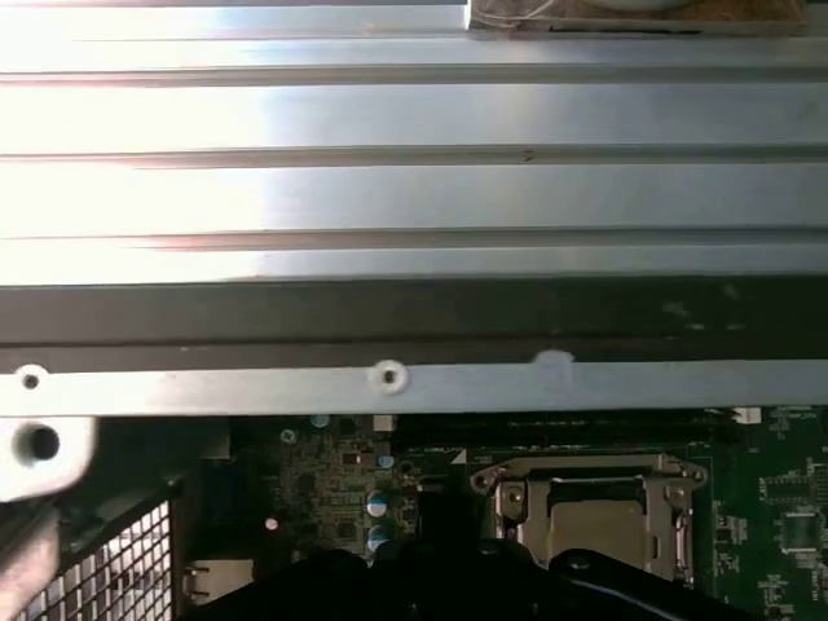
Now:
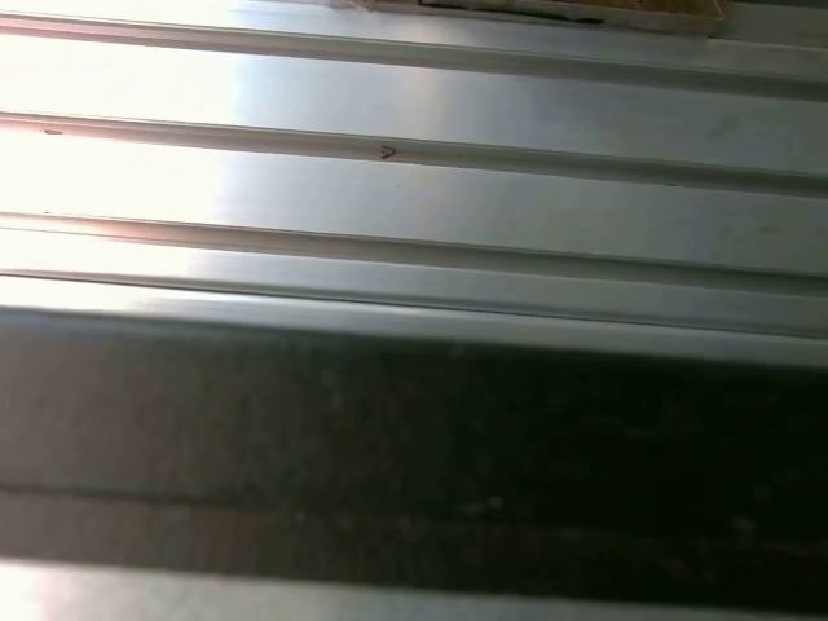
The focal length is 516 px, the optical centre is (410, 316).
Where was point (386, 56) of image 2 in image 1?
[525, 76]
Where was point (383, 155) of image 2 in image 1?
[525, 159]
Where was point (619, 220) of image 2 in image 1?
[722, 196]
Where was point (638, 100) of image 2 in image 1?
[732, 95]
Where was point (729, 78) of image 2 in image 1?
[807, 69]
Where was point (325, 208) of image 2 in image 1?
[487, 206]
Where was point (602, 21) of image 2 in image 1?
[700, 31]
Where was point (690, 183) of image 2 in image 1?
[778, 160]
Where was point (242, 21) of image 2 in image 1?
[405, 56]
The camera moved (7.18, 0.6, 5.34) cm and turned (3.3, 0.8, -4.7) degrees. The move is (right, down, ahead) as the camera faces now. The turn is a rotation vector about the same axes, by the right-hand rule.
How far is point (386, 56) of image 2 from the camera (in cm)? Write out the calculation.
In image 1: (525, 76)
Lens distortion: small
Without the rotation = (525, 76) rotated by (-3.3, -0.8, 4.7) degrees = (532, 121)
Disparity in x = 532 − 386 = 146 px
Pixels from centre = 532 − 410 = 122 px
Depth = (focal length × move right − pixels from centre × move ahead) ÷ disparity = (516 × 7.18 − 122 × 5.34) ÷ 146 = (3704.88 − 651.48) ÷ 146 = 3053.4 ÷ 146 = 20.9 cm
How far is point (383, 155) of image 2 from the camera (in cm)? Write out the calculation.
In image 1: (525, 159)
Lens distortion: small
Without the rotation = (525, 159) rotated by (-3.3, -0.8, 4.7) degrees = (527, 201)
Disparity in x = 527 − 383 = 144 px
Pixels from centre = 527 − 410 = 117 px
Depth = (focal length × move right − pixels from centre × move ahead) ÷ disparity = (516 × 7.18 − 117 × 5.34) ÷ 144 = (3704.88 − 624.78) ÷ 144 = 3080.1 ÷ 144 = 21.4 cm
